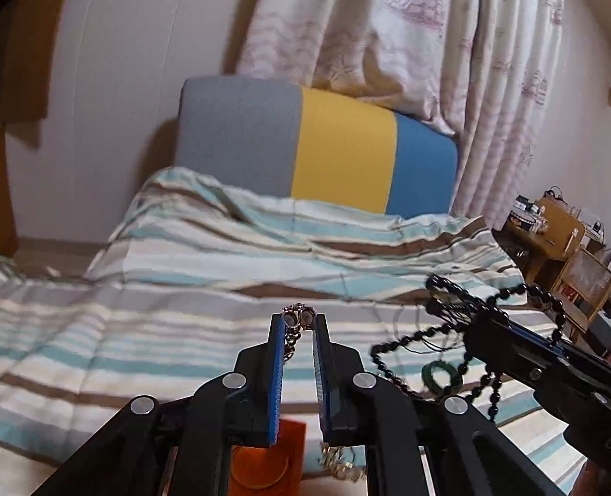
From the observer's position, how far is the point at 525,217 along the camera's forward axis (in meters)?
1.518

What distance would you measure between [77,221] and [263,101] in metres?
1.023

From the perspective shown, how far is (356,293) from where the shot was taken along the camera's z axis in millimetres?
574

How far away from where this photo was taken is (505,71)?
976 millimetres

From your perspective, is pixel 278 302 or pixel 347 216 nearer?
pixel 278 302

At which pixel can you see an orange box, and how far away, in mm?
[267,474], 210 mm

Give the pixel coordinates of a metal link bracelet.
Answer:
(298, 315)

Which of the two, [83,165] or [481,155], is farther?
[481,155]

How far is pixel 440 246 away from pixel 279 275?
76.6 cm

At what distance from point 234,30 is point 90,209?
988mm

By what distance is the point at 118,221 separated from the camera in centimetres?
116.0

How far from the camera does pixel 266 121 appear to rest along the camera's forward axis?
862 mm

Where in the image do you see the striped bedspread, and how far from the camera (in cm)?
[57, 362], 24.1 cm

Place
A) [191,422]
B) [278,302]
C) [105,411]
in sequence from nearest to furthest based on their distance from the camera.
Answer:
[191,422], [105,411], [278,302]

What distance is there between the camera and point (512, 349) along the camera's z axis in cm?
9.8

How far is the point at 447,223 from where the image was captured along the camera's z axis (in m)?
1.149

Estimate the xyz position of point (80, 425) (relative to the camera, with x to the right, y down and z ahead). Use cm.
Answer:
(-23.3, 18.5, 20.1)

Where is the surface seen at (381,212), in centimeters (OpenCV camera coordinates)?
(29.0, -13.5, 109.9)

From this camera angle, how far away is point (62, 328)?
276mm

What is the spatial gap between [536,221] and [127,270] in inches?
84.37
